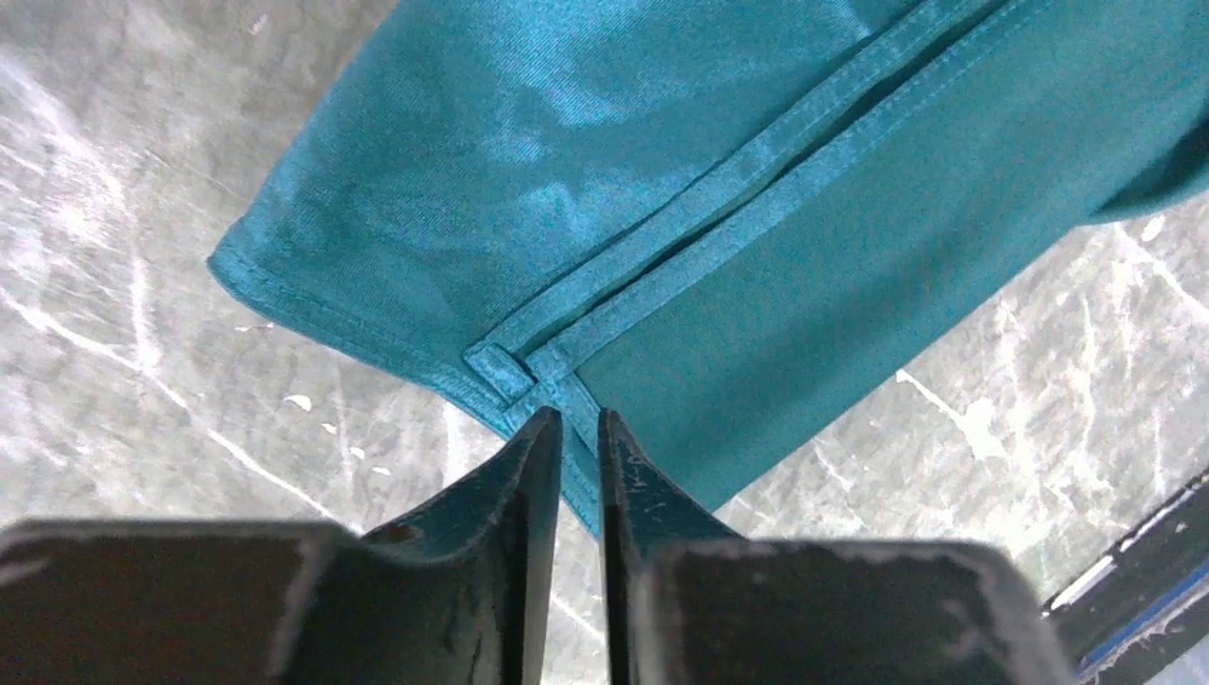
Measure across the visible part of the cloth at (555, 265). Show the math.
Actual span: about 20.2 cm
Edges: (210, 265), (1024, 265)
Apparent span = 1024 - 210 = 814 px
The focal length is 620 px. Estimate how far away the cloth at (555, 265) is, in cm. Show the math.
Distance from the camera = focal length * actual span / apparent span = 620 * 20.2 / 814 = 15.4 cm
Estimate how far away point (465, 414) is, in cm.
17.3
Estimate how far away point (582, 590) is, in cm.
21.4
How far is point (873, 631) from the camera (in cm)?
3.1
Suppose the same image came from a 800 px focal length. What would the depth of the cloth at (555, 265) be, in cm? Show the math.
Distance from the camera = focal length * actual span / apparent span = 800 * 20.2 / 814 = 19.9 cm
